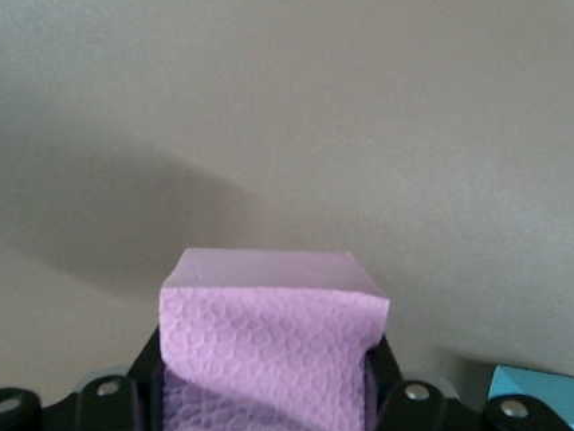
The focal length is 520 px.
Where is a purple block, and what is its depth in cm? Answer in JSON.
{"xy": [268, 332], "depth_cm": 12.5}
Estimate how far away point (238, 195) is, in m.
0.28
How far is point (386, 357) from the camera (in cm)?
13.4
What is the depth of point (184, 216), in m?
0.28
